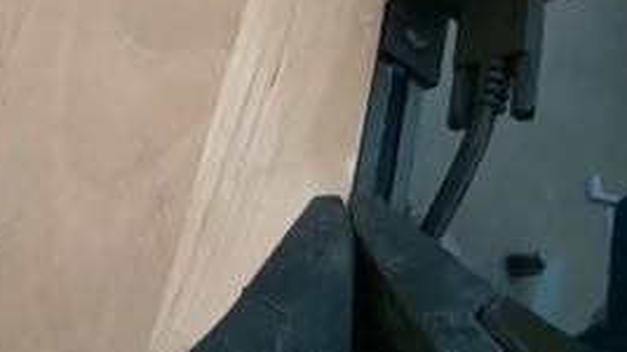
Input: Distance of the point at (332,5) from camera < 45 cm?
Output: yes
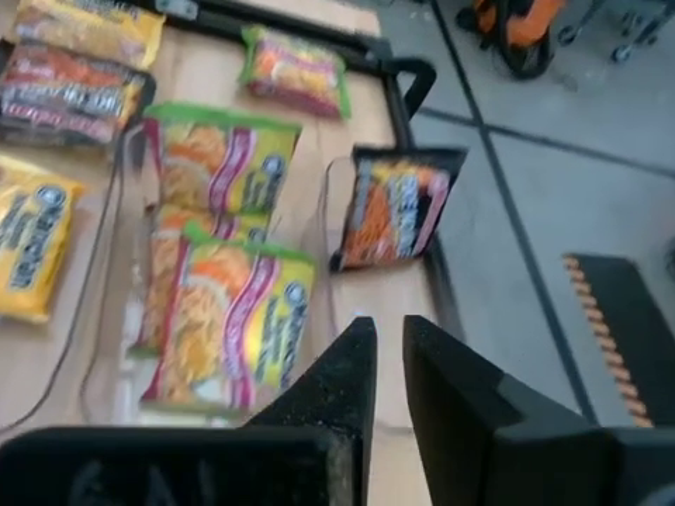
Input: Distance of the point at (363,130) from camera < 40 cm?
Output: no
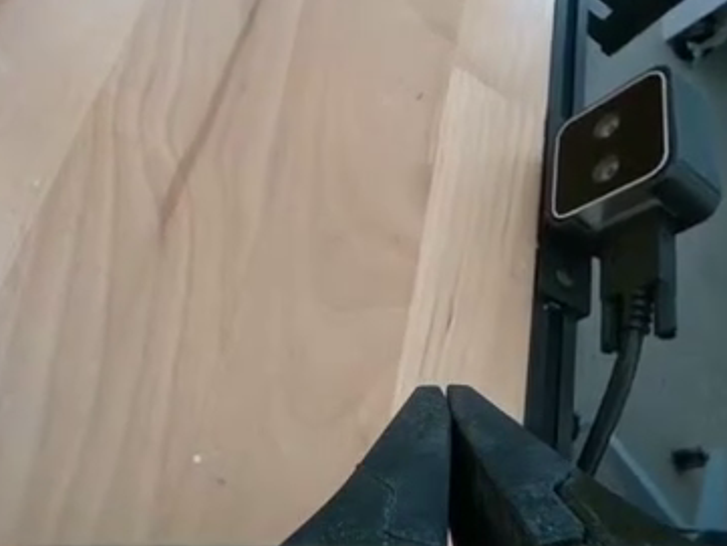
Input: Distance of the point at (148,240) from camera < 7 cm?
Output: no
